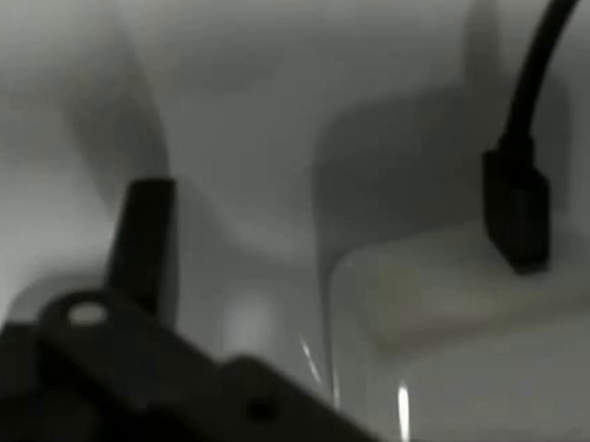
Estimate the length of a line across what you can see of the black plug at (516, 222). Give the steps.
True span ≈ 2.1 cm
Endpoints: (516, 140), (516, 271)
Span in pixels = 271 - 140 = 131 px
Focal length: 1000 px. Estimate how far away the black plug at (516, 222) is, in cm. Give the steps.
Distance = focal length · true span / span in pixels = 1000 · 2.1 / 131 = 16.0 cm
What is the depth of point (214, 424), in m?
0.089
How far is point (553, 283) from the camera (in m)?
0.157
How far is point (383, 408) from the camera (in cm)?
15.4
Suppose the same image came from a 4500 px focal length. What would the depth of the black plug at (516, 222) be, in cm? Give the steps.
Distance = focal length · true span / span in pixels = 4500 · 2.1 / 131 = 72.1 cm
